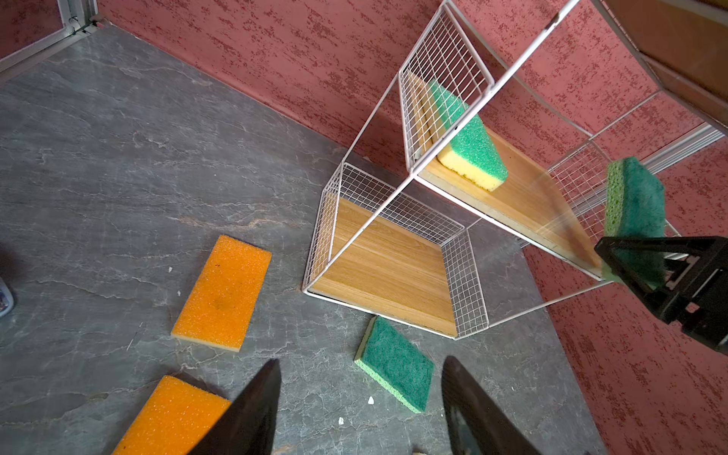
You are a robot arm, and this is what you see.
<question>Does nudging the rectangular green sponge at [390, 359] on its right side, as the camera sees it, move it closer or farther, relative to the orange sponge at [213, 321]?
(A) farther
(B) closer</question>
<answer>B</answer>
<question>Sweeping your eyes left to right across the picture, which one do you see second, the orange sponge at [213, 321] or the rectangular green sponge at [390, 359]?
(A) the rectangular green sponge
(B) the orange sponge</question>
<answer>A</answer>
